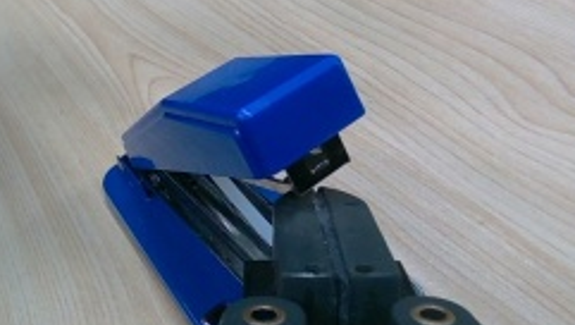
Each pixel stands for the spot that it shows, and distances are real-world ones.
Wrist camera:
A straight line from pixel (x=158, y=51) to pixel (x=356, y=34) would be 105 mm long.
A straight line from pixel (x=141, y=278) to pixel (x=449, y=297) would be 102 mm long.
A straight line from pixel (x=373, y=5) to pixel (x=435, y=5) would be 32 mm long.
The distance between the lens and pixel (x=449, y=297) is 157 mm.
